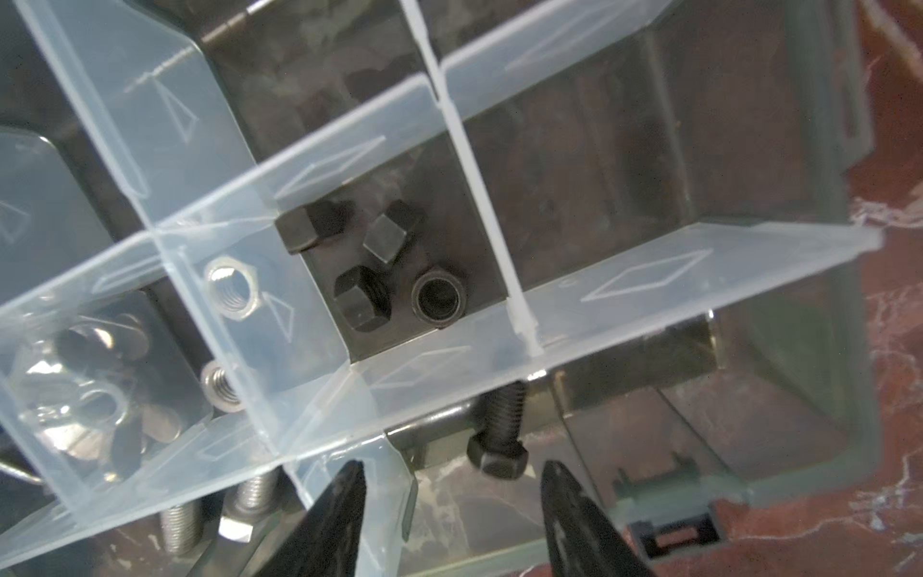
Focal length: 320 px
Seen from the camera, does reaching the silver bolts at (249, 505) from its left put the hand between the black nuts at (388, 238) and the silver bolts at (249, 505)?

no

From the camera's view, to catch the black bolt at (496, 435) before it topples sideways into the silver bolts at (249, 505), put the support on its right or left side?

left

